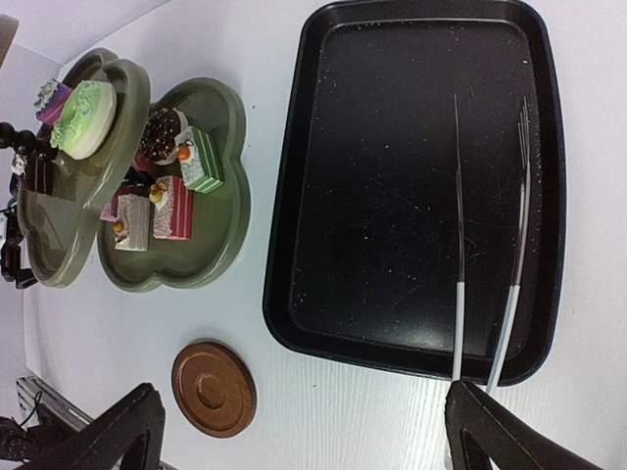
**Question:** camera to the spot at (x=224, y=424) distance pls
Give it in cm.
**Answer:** Depth: 31.3 centimetres.

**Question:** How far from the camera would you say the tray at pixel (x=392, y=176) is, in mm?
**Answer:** Maybe 281 millimetres.

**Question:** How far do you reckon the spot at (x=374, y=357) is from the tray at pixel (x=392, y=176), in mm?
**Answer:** Close to 152 millimetres.

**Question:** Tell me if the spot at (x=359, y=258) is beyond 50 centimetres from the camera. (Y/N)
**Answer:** N

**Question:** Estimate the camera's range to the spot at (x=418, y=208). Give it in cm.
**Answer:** About 26.9 centimetres from the camera.

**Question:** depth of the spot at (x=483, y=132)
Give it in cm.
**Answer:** Estimated at 25.2 centimetres.

